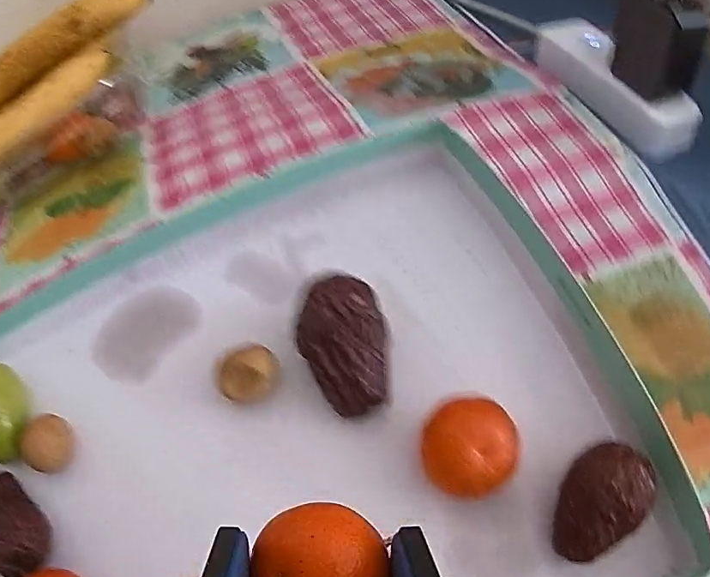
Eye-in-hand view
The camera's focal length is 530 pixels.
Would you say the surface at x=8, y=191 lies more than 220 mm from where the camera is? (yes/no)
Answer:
Yes.
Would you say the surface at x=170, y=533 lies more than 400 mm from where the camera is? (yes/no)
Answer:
No.
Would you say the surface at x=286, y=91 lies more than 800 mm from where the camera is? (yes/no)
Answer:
No.
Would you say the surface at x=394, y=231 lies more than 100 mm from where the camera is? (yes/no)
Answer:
Yes.
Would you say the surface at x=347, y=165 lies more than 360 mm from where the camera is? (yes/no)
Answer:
No.
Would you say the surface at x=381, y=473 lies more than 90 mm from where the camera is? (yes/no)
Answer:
Yes.
